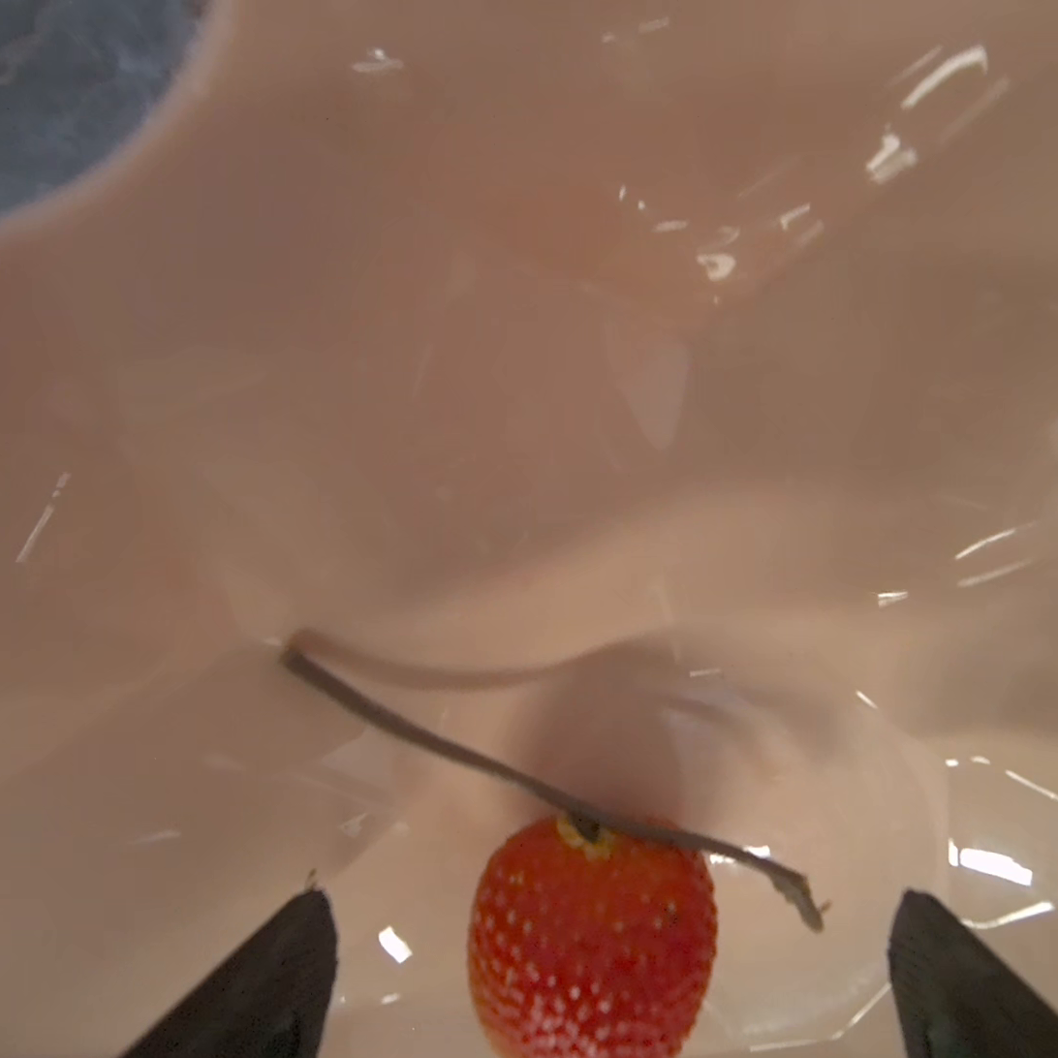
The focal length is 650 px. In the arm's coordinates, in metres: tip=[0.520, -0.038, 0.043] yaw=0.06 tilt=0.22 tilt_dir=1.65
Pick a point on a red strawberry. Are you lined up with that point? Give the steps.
Red strawberry: pixel (592, 966)
Spot straight below the gripper: (602, 839)
Gap right in the image ≈ -0.002 m
Gap up in the image ≈ -0.018 m
Image right, in the arm's axes = (cos(yaw), sin(yaw)) = (cos(0.06), sin(0.06)) = (0.998, 0.060)
Image up, in the arm's axes = (-sin(yaw), cos(yaw)) = (-0.060, 0.998)
Move = gap right × image right + gap up × image up = -0.002 × (0.998, 0.060) + (-0.018) × (-0.060, 0.998) = (-0.001, -0.018) m
Target = tip + move = (0.520, -0.038) + (-0.001, -0.018) = (0.519, -0.056) m
Length of the move = √((-0.001)² + (-0.018)²) = 0.018 m
Lined up (within 0.02 m)? 0.018 < 0.02, so yes
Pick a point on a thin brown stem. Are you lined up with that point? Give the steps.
Thin brown stem: pixel (437, 743)
Spot straight below the gripper: (602, 839)
Gap right in the image ≈ -0.029 m
Gap up in the image ≈ 0.015 m
Image right, in the arm's axes = (cos(yaw), sin(yaw)) = (cos(0.06), sin(0.06)) = (0.998, 0.060)
Image up, in the arm's axes = (-sin(yaw), cos(yaw)) = (-0.060, 0.998)
Move = gap right × image right + gap up × image up = -0.029 × (0.998, 0.060) + 0.015 × (-0.060, 0.998) = (-0.030, 0.013) m
Target = tip + move = (0.520, -0.038) + (-0.030, 0.013) = (0.490, -0.025) m
Length of the move = √((-0.030)² + 0.013²) = 0.033 m
Lined up (within 0.02 m)? 0.033 ≥ 0.02, so no
